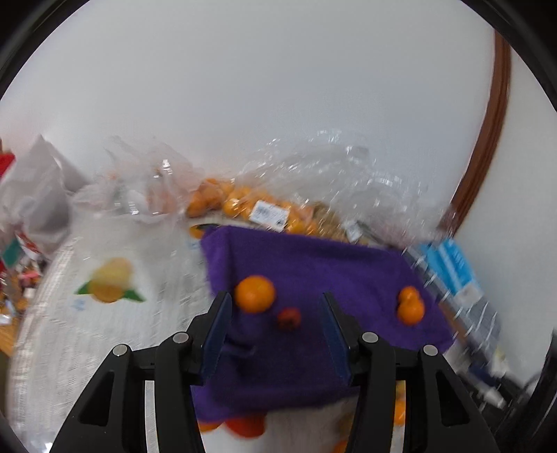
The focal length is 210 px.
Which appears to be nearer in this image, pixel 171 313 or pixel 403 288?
pixel 171 313

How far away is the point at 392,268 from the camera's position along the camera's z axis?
1.109ft

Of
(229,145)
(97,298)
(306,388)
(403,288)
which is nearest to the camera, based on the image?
(306,388)

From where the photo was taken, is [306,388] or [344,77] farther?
[344,77]

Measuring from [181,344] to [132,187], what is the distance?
192mm

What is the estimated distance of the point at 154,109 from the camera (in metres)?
0.292

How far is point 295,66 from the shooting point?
0.956 ft

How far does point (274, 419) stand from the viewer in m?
0.139

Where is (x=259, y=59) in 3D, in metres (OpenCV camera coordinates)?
(-0.028, -0.320, 0.275)

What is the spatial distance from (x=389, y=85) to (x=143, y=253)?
1.811 feet

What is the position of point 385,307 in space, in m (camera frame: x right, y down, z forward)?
(0.162, 0.097, 0.275)

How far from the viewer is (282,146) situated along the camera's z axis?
1.229 ft

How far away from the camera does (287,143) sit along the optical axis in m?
0.375

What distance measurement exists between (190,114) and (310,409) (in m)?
0.458

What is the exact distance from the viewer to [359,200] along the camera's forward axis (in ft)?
1.384

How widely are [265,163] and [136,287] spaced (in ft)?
0.974

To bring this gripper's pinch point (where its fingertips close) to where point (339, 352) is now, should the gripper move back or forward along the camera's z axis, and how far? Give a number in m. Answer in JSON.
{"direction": "back", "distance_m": 0.054}

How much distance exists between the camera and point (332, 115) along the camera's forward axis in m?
0.362

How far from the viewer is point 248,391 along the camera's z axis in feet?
0.415

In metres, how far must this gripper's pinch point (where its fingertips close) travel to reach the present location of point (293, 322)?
0.092

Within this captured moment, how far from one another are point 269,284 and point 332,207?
0.238m

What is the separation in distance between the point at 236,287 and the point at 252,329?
0.047 meters

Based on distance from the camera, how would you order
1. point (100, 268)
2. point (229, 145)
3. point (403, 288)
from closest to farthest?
point (100, 268)
point (403, 288)
point (229, 145)

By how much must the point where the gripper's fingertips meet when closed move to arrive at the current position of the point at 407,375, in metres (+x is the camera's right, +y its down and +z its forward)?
(0.053, 0.019, -0.069)

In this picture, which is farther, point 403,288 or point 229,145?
point 229,145

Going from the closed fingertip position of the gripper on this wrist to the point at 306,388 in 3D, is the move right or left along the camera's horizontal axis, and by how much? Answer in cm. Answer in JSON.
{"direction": "right", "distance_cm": 2.4}

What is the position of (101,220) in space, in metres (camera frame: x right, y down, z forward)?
(-0.268, -0.032, 0.249)
